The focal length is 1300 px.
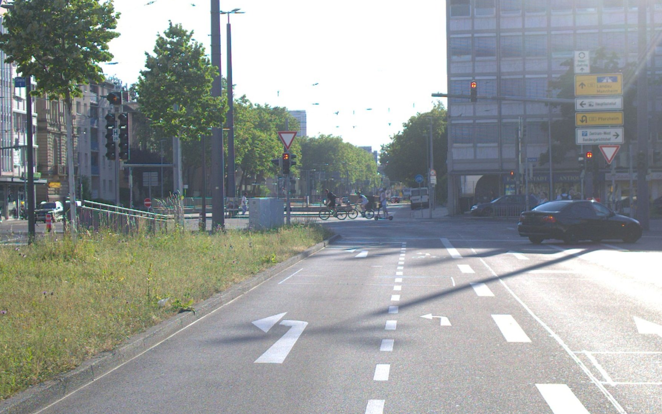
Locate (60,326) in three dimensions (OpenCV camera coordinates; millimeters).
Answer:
(-2521, 1112, 12093)

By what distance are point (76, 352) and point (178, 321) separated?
347cm

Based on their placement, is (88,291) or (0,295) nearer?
(0,295)

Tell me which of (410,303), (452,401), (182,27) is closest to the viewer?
(452,401)

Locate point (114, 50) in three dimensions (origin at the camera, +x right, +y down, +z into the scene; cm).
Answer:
(-363, -260, 2172)

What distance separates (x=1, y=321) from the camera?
43.2 ft

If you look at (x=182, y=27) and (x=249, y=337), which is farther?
(x=182, y=27)

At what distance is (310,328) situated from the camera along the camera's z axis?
14648 millimetres

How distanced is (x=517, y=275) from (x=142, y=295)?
33.7 feet

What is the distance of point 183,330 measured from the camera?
13.9m

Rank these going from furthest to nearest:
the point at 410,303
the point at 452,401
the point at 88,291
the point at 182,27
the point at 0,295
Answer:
the point at 182,27 → the point at 410,303 → the point at 88,291 → the point at 0,295 → the point at 452,401

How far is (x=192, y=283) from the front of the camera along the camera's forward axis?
19130 millimetres

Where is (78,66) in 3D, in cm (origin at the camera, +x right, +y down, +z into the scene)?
(-406, -225, 2090)

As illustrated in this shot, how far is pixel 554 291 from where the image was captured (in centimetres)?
2052

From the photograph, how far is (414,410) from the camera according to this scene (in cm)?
928

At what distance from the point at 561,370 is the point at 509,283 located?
11007 mm

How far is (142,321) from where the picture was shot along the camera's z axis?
13.2 meters

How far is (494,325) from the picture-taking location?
15.2 m

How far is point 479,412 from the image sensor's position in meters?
9.23

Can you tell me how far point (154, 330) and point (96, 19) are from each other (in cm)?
913

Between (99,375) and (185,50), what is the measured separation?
850 inches

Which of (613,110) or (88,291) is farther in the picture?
(613,110)

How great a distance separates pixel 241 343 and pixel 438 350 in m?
1.99
